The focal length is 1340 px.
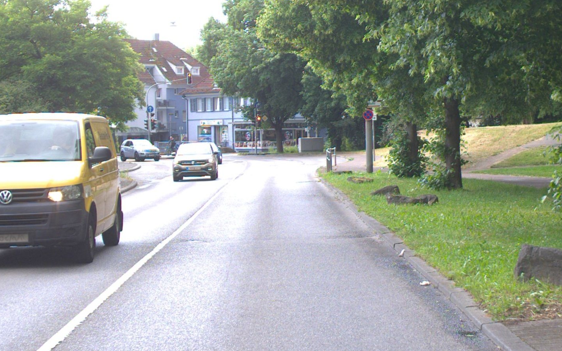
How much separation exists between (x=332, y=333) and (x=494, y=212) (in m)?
13.7

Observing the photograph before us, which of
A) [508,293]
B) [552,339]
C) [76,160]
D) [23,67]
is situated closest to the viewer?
[552,339]

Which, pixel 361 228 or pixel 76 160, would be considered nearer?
pixel 76 160

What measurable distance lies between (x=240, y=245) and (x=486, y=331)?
8.81 metres

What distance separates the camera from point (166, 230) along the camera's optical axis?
77.3 feet

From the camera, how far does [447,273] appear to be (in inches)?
581

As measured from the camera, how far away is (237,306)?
1259cm

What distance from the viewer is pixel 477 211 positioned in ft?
77.5

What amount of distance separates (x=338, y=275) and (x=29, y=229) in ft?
13.8

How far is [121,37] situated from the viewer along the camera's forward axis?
4959 cm

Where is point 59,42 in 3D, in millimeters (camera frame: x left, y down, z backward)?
(8232, -4927, -49893)

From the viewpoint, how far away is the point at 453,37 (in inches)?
696

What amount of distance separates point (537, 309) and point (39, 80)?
131ft

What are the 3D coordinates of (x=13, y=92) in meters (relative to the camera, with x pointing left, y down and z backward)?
(9.58, -2.96, -48.22)

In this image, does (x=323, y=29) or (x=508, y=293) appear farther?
(x=323, y=29)

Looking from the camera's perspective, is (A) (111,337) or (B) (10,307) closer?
(A) (111,337)

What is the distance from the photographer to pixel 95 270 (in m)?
16.1

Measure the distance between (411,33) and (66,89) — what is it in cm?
3223

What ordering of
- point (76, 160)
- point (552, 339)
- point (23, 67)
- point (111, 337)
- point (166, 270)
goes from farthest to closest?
point (23, 67), point (76, 160), point (166, 270), point (111, 337), point (552, 339)

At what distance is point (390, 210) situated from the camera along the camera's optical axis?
25.2 meters

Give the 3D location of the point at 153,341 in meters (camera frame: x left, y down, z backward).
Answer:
(0.98, 1.27, -10.35)

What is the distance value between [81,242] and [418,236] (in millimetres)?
4856

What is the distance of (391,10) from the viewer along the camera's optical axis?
69.4 ft
